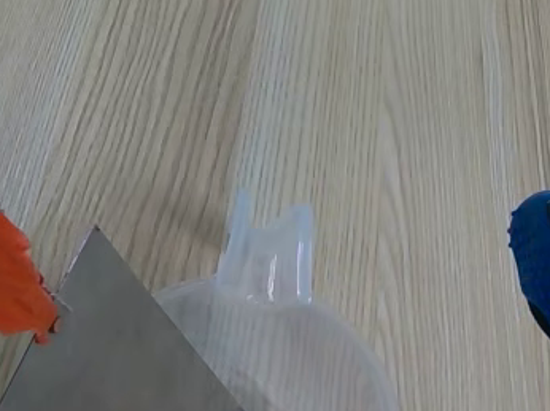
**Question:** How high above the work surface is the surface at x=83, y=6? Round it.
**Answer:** 0 cm

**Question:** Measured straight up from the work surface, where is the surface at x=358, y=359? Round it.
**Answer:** 9 cm

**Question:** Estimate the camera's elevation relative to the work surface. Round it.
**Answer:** 27 cm

